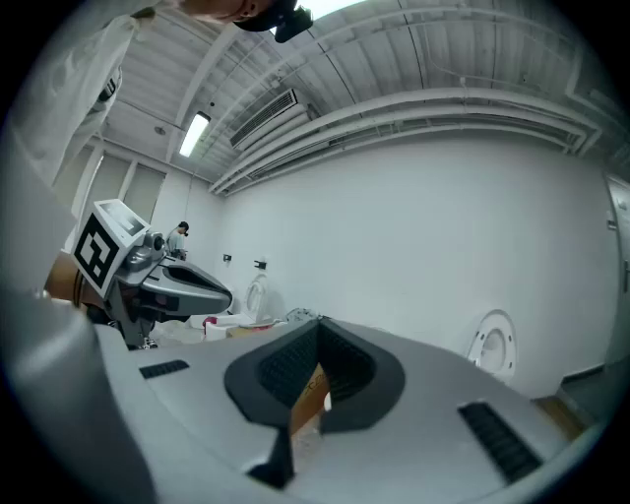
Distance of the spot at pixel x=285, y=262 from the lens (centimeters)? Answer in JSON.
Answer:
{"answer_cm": 178.8}
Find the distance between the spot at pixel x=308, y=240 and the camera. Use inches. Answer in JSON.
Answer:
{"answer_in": 65.0}
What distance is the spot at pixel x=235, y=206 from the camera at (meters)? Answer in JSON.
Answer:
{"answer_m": 3.018}
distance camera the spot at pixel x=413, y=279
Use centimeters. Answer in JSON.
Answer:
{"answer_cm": 101.2}
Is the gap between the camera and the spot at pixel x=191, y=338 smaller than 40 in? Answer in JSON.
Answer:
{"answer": false}
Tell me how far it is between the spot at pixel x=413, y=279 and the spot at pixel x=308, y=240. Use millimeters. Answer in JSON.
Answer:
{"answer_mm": 1104}
